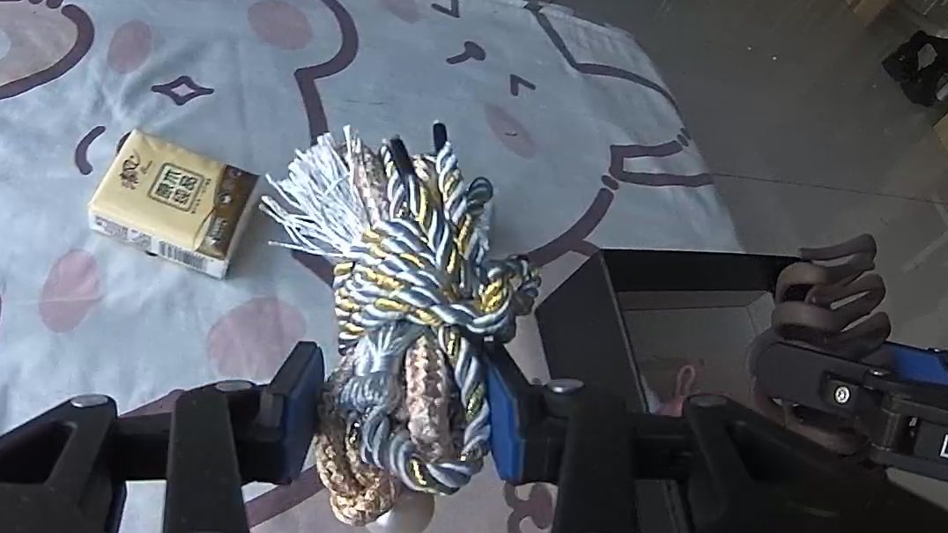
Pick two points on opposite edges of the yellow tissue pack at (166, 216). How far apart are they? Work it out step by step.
True size ≈ 5.7 cm
Opposite edges: (151, 256), (194, 151)
Apparent size = sqrt((194 - 151)^2 + (256 - 151)^2) = 113 px
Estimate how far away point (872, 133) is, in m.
1.156
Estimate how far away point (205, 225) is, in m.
0.303
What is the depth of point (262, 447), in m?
0.100
